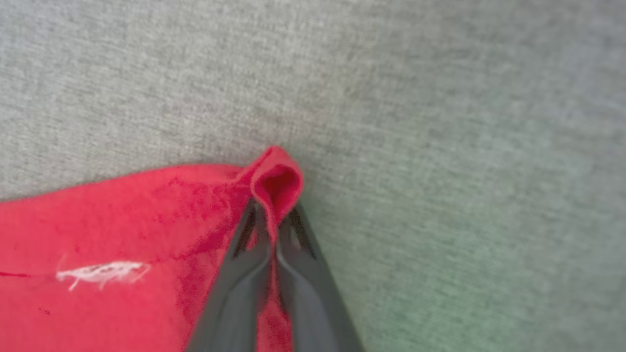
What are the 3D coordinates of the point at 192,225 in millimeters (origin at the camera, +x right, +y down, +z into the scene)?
(-33, 14, 97)

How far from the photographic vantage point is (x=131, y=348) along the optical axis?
107mm

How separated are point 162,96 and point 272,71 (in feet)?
0.10

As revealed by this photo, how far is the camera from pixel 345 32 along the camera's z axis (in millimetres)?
86

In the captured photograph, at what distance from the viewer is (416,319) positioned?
98 mm

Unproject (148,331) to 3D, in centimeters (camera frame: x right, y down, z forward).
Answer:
(-5.1, 4.8, 10.5)

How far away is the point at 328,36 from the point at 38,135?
0.287 feet

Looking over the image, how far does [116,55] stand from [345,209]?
2.86 inches

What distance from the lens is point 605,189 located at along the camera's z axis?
89 mm

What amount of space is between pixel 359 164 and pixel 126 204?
0.213 feet

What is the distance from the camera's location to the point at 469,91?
0.283 feet

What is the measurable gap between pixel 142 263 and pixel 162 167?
3.1 centimetres

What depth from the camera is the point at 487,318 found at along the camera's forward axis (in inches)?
3.80

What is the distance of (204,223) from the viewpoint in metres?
0.10

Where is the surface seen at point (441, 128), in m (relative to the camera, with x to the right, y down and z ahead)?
(0.030, -0.011, 0.088)

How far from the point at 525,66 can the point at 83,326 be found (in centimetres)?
14.4

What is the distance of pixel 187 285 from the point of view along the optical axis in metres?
0.10

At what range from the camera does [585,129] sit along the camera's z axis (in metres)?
0.09
